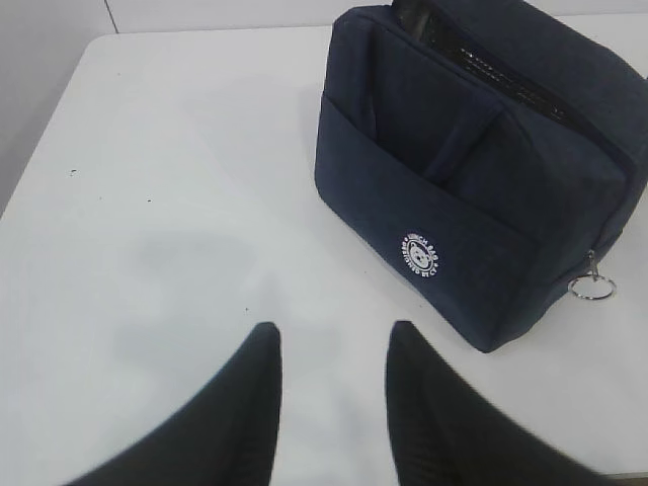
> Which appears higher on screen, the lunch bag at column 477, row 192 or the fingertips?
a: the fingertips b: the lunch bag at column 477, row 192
b
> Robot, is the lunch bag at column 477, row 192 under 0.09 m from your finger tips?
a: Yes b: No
b
